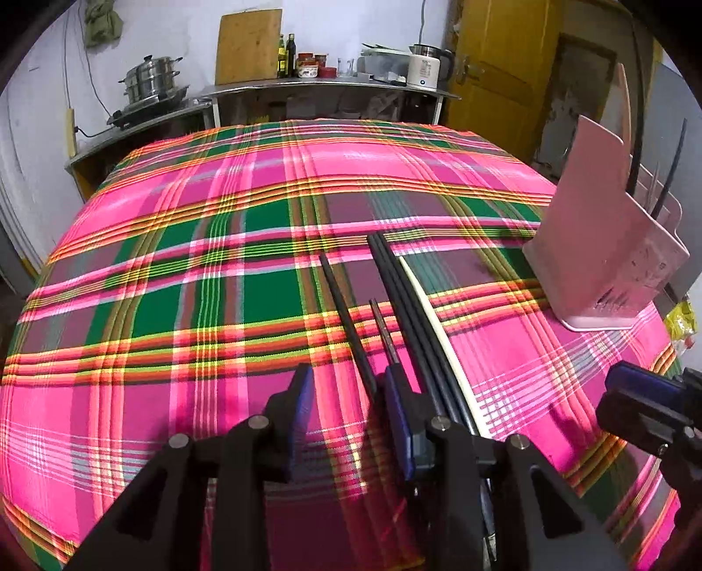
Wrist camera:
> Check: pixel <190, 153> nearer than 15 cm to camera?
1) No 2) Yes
1
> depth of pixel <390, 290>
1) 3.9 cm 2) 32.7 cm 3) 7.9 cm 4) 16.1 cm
4
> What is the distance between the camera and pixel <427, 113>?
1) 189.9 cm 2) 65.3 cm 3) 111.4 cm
3
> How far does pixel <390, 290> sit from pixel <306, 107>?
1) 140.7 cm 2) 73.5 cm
1
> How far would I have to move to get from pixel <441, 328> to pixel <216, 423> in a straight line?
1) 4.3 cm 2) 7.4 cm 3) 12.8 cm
3
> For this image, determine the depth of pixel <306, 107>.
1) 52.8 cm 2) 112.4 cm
2
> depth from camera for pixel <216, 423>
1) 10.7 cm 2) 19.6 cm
1
